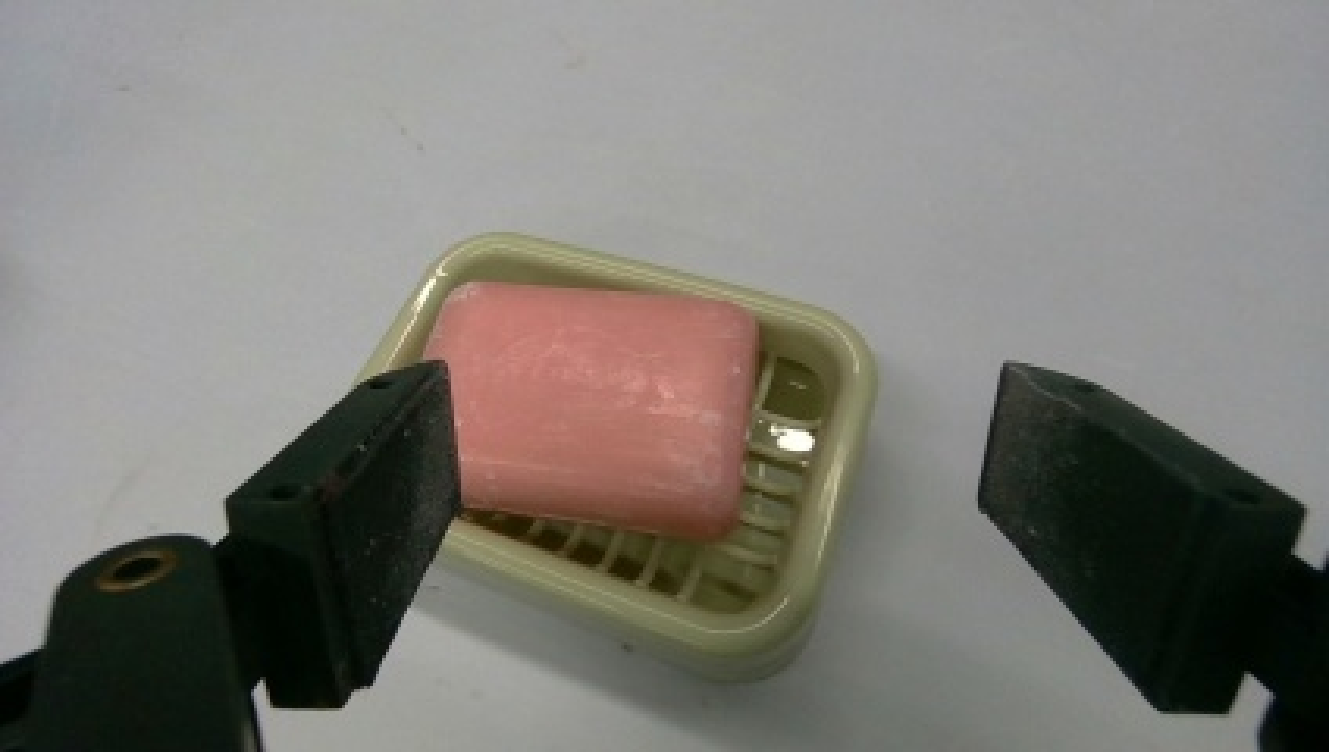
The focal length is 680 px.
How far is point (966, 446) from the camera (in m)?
0.178
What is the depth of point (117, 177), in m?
0.272
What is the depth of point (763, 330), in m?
0.169
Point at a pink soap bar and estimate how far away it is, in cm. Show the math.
Pixel: (603, 377)
Edges: (571, 517), (598, 293)
Apparent size = sqrt((598 - 571)^2 + (517 - 293)^2) = 226 px
Physical size: about 5.1 cm
Depth = focal length * physical size / apparent size = 680 * 5.1 / 226 = 15.3 cm
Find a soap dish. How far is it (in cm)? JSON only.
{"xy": [706, 603], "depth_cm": 14.1}
